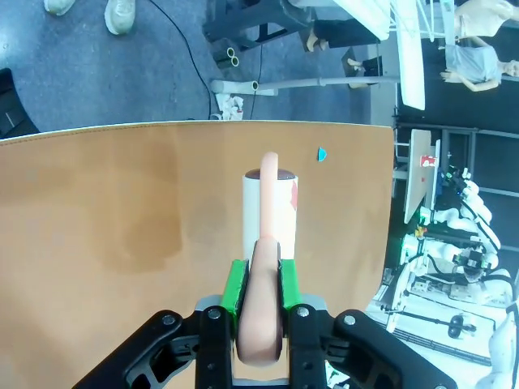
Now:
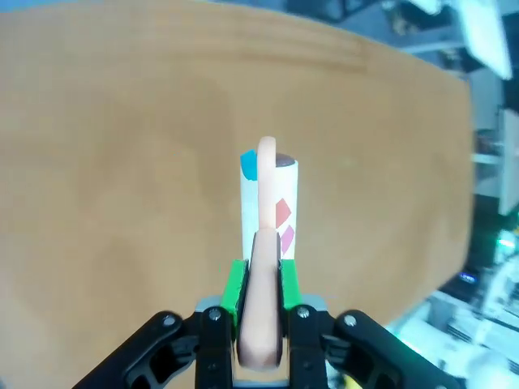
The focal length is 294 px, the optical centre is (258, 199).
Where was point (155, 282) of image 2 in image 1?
out of view
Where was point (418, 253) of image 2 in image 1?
[349, 297]
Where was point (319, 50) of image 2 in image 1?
[291, 154]
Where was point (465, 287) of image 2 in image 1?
hidden
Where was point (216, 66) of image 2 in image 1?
[207, 209]
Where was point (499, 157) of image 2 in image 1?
[406, 173]
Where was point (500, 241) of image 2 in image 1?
[404, 245]
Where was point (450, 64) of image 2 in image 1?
[353, 74]
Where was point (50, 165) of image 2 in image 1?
[55, 369]
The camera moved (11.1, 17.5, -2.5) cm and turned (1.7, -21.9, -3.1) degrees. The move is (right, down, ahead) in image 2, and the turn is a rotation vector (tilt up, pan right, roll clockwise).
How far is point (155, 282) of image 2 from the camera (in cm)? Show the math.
Match in image 1: out of view, so can't triangulate
Depth ≈ 32.1 cm
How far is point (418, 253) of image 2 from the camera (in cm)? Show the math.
Match in image 1: (349, 297)
Lens distortion: too large to triangulate
Depth ≈ 60.5 cm
